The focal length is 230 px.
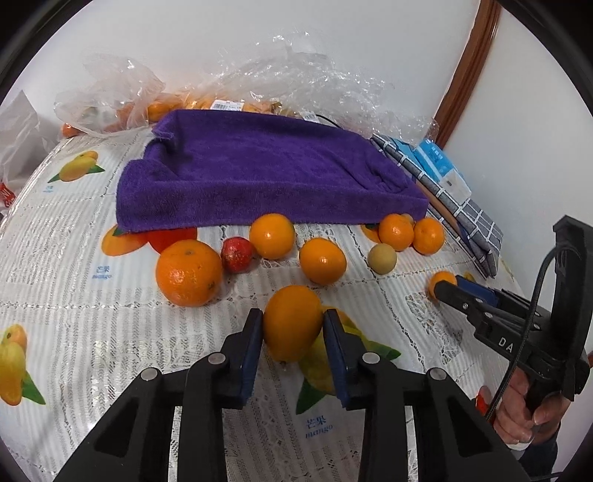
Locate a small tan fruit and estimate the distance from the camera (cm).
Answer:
(382,258), 18.6 cm

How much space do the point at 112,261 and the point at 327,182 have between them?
241 mm

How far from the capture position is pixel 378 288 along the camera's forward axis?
0.186m

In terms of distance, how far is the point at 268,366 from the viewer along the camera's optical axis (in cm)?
11.8

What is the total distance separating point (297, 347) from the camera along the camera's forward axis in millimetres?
103

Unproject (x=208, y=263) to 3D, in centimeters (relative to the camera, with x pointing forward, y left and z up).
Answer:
(12.2, 4.7, -0.3)

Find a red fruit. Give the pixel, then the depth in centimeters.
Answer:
[237,254], 14.5 centimeters

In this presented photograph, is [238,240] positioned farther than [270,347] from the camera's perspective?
Yes

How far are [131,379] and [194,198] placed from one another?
0.128 meters

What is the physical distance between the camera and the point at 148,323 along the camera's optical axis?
0.372ft

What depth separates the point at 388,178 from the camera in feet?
1.006

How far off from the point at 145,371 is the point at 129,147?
11.59 inches

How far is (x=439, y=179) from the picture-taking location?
35.1cm

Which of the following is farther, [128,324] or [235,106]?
[235,106]

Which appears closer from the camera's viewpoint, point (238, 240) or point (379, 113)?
point (238, 240)

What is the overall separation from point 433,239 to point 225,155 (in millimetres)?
262

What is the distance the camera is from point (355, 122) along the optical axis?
0.436m

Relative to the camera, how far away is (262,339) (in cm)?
10.2

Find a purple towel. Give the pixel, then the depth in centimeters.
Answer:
(259, 174), 23.6 centimeters

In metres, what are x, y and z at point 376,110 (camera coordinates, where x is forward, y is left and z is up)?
(0.451, -0.208, 0.363)
